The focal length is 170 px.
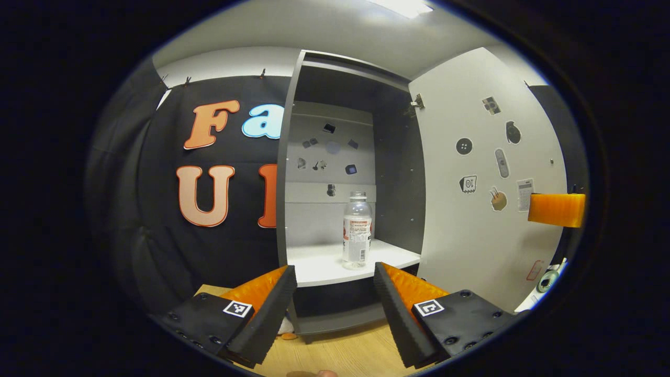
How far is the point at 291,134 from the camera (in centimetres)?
57.7

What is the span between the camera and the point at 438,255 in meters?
0.329

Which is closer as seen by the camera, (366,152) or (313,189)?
(313,189)

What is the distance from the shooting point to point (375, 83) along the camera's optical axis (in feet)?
1.281

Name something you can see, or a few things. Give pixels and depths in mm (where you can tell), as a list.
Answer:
- white shelf (319,266): 367 mm
- clear plastic bottle (358,230)
- grey cabinet (293,157): 571 mm

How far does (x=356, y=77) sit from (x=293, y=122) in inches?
12.31

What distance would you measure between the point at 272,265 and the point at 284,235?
20.97 inches

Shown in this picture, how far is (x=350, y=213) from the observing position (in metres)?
0.355

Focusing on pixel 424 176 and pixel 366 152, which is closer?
pixel 424 176

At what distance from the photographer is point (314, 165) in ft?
1.942

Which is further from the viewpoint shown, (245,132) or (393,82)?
(245,132)

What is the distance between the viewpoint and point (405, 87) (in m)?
0.407

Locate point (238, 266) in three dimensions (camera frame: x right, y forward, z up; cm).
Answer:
(-44.6, 61.4, -40.2)

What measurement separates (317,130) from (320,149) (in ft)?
0.309

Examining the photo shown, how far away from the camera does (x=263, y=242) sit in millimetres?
654

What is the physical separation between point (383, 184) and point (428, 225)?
0.885 ft

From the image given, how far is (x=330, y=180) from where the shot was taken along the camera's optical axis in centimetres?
60.2

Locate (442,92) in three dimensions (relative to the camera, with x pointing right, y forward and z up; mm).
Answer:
(286, 294, 294)
